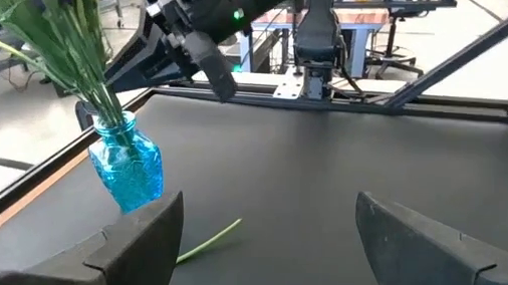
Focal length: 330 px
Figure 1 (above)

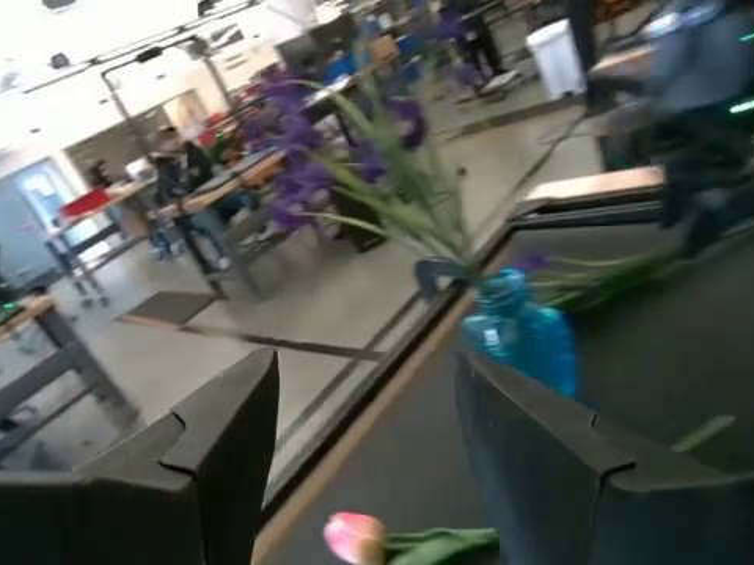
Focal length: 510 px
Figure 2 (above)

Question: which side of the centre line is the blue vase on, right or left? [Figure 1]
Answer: Left

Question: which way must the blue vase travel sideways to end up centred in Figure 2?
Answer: Left

